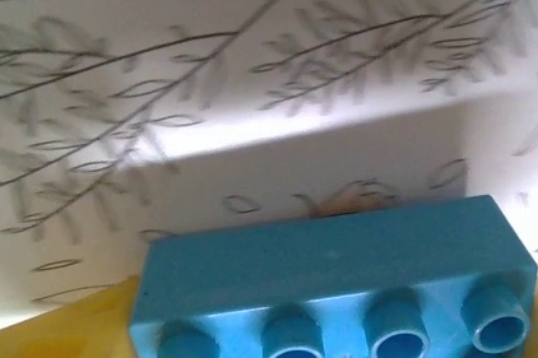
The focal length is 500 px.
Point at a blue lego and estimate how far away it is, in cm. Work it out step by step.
Position in the image: (383, 315)
Endpoints: (136, 352), (531, 301)
Apparent size = √((531 - 136)² + (352 - 301)²) = 398 px
Real size ≈ 6.4 cm
Depth = focal length × real size / apparent size = 500 × 6.4 / 398 = 8.0 cm
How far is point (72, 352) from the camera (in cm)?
7.0
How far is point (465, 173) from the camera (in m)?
0.097
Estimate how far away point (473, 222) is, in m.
0.085
